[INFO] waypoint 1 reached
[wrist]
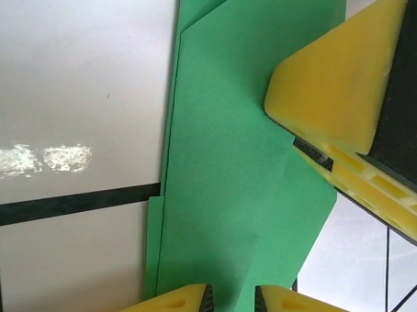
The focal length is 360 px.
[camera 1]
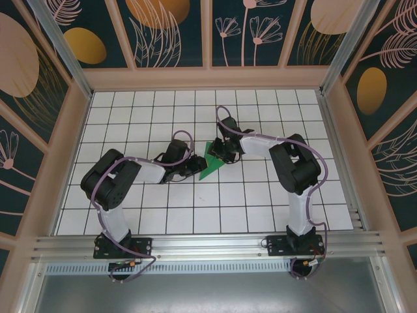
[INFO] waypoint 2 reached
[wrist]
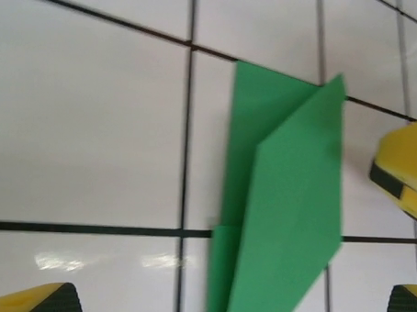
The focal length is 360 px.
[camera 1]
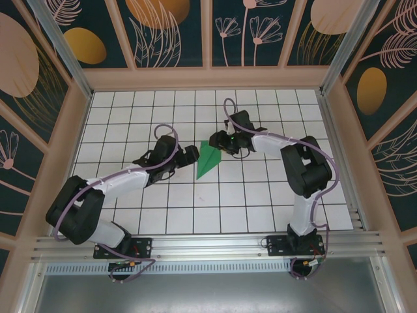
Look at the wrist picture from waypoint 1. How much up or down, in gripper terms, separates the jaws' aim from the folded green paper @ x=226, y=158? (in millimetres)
up 29

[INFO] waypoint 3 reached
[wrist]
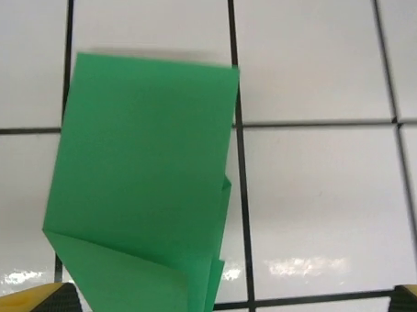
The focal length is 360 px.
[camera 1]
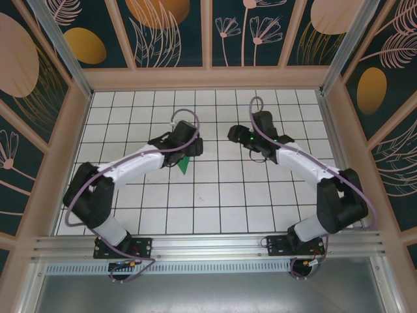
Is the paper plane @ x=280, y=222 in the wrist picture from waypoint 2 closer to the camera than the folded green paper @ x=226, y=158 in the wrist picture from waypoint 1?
no

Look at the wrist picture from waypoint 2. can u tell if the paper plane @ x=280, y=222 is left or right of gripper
right

